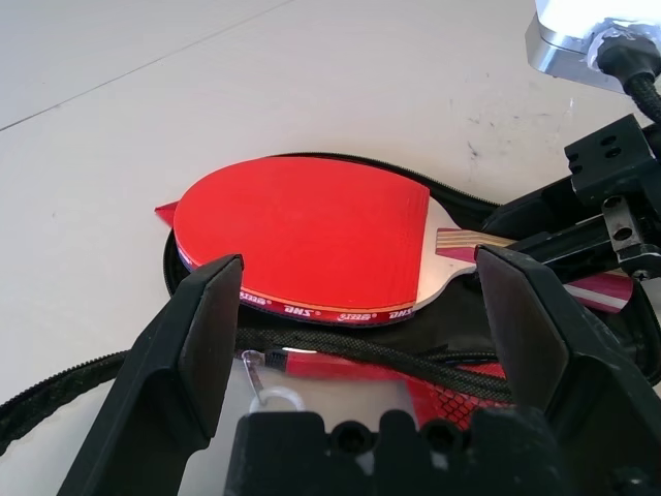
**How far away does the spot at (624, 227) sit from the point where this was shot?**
6.4 in

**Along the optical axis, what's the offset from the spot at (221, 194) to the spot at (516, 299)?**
-6.1 in

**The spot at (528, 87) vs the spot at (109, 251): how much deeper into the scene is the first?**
6.6 in

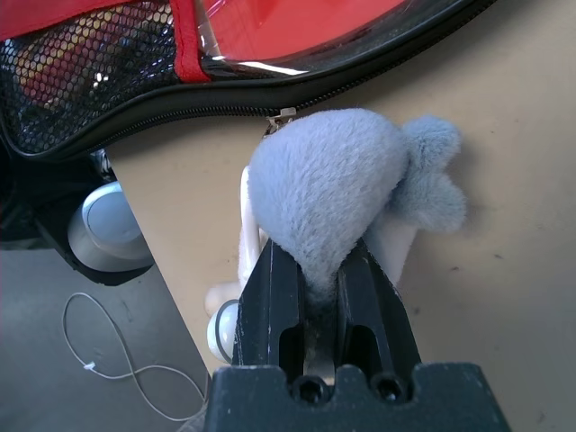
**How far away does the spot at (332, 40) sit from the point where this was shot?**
5.1 in

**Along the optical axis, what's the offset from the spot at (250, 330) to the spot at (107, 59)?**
3.6 in

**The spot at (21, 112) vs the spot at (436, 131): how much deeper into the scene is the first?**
3.4 in

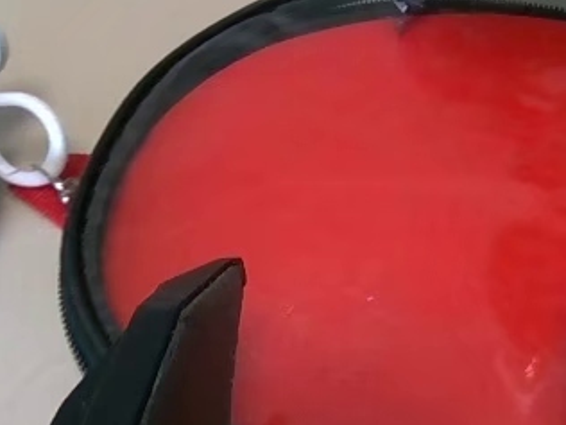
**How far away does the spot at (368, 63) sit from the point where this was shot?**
8.0 in

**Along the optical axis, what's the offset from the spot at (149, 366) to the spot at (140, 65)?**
5.2 in

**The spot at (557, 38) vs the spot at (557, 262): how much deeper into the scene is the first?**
1.9 in

